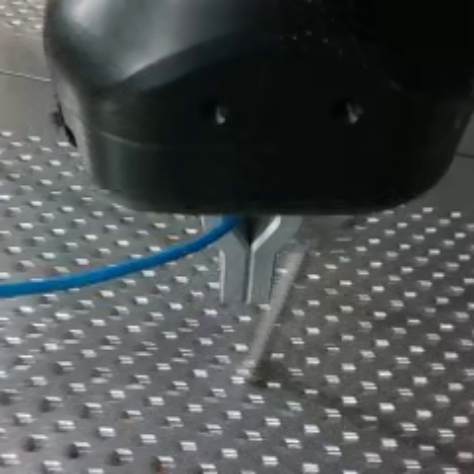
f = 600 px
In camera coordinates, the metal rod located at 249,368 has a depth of 316 mm.
